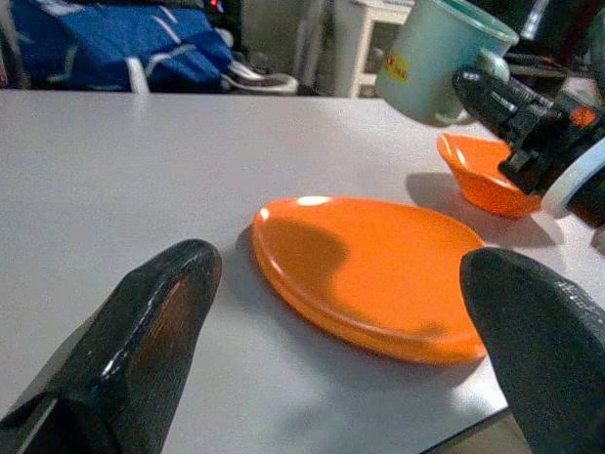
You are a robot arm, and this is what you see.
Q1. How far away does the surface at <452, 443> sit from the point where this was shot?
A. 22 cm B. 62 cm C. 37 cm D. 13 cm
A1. A

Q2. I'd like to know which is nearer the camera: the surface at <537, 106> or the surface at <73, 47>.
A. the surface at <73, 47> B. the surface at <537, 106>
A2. B

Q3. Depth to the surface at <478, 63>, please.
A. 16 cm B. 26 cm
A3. B

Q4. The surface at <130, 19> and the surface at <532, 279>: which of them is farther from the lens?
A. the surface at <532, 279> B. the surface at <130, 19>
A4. B

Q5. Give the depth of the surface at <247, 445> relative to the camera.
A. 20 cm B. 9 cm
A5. A

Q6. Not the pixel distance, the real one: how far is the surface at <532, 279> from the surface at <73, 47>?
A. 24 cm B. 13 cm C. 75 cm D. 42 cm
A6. C

